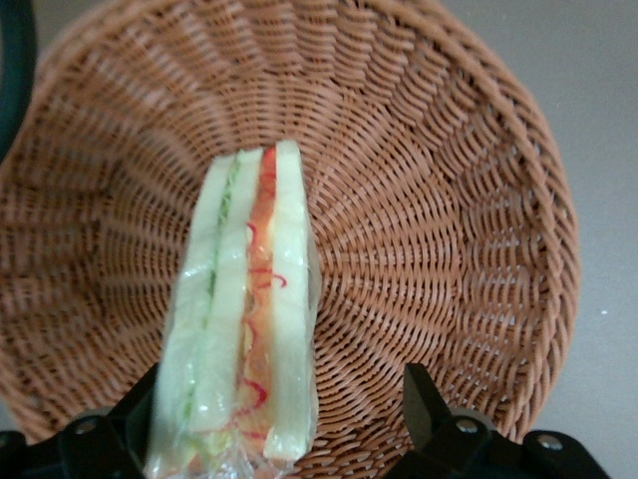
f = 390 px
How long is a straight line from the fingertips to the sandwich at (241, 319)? 4.0 cm
